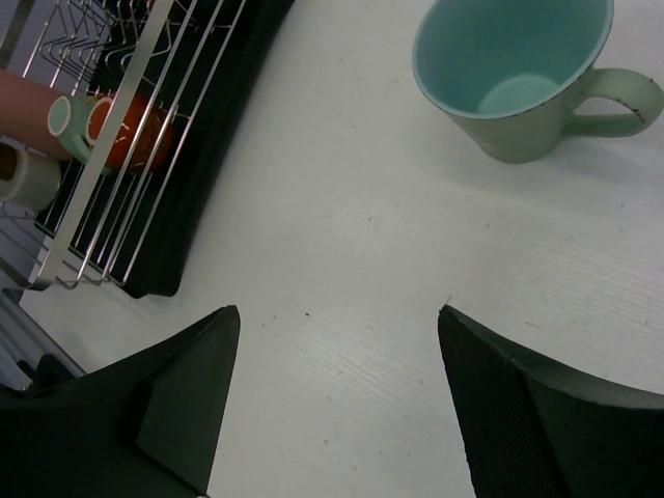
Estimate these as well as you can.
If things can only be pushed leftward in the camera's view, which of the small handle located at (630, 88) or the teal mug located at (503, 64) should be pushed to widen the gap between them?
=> the teal mug
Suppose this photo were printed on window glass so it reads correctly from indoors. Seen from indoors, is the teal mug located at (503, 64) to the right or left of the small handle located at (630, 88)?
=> left
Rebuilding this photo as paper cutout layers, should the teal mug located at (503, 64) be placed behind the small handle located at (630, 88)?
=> yes
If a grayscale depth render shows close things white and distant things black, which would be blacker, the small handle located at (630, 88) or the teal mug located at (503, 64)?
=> the teal mug
